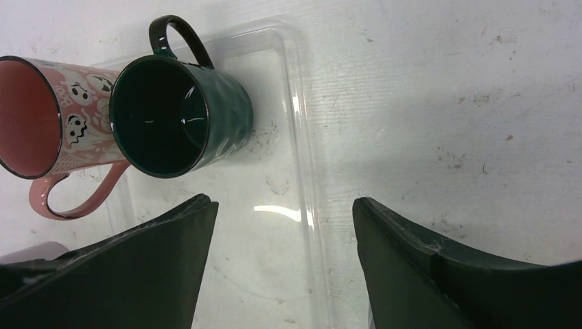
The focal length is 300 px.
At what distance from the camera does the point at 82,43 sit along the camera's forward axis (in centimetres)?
33.0

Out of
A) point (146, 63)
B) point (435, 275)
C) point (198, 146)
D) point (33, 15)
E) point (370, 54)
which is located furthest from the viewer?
point (33, 15)

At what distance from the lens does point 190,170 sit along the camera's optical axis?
21.1cm

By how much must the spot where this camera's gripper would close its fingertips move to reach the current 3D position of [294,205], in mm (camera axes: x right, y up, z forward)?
(8, -22, 139)

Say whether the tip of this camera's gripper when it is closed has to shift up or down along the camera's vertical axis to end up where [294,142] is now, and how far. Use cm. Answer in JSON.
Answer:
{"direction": "up", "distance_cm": 3.8}

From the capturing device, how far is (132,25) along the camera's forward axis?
1.006 feet

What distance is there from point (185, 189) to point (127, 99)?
121mm

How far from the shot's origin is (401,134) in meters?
0.249

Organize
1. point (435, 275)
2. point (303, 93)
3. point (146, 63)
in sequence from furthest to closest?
point (303, 93)
point (146, 63)
point (435, 275)

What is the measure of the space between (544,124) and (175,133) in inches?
11.97

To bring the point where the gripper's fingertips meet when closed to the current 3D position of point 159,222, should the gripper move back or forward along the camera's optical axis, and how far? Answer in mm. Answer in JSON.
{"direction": "back", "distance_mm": 48}

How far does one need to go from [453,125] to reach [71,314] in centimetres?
25.6

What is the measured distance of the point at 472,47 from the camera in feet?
0.731

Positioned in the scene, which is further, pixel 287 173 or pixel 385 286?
pixel 287 173

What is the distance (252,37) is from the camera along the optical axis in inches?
10.68

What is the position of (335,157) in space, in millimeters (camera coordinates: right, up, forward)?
(42, 5, 268)

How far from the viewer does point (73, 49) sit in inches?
13.19

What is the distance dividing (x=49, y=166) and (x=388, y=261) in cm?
23.4

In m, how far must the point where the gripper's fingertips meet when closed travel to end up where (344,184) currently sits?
0.132

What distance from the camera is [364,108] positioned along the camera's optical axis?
0.254m

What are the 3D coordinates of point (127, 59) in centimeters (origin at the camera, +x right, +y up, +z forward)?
(-17.2, 11.1, 31.5)

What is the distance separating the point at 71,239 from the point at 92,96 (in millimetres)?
266

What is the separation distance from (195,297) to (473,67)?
243mm

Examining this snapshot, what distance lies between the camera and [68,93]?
20.6 cm

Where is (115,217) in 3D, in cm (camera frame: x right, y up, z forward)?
(-21.1, -6.5, 35.9)

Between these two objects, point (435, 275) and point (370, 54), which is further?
point (370, 54)

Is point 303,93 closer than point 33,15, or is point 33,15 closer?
point 303,93
